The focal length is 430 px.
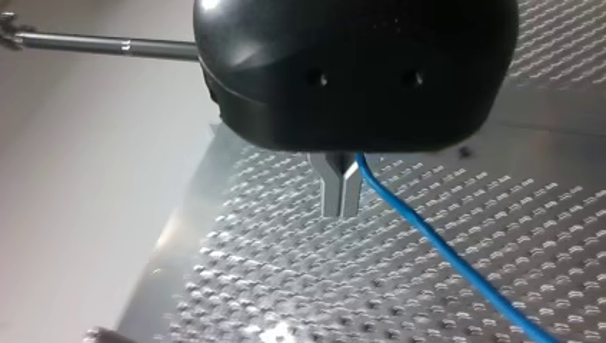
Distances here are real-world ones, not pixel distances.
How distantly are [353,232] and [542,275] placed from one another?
0.162 m

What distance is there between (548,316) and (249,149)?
33.5cm

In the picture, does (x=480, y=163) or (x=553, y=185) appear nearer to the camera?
(x=553, y=185)

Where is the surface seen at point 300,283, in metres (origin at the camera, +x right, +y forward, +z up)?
(-0.007, 0.400, -0.091)

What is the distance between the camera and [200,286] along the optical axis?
16.57 inches

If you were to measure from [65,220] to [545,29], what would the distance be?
603mm

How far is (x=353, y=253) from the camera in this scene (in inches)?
15.94

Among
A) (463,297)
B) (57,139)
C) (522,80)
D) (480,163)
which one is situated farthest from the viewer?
(57,139)

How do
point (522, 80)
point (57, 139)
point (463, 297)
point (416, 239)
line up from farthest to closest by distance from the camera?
point (57, 139) → point (522, 80) → point (416, 239) → point (463, 297)

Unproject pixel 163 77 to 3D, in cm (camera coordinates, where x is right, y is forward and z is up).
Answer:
(-21.5, 65.0, 16.0)

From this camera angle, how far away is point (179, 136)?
567 mm

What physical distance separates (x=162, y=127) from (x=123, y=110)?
7.4 centimetres

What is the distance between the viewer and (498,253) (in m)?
0.376

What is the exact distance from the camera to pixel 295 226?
0.434m

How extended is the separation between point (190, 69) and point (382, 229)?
395 mm

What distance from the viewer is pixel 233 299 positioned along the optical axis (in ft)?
1.333

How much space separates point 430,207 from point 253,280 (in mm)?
182

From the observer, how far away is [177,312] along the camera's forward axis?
1.351ft

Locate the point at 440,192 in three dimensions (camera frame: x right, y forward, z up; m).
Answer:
(0.128, 0.419, -0.007)

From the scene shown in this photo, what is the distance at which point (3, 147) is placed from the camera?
60.4 cm

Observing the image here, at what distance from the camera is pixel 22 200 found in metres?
0.545

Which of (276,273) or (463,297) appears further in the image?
(276,273)

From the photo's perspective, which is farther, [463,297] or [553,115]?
[553,115]
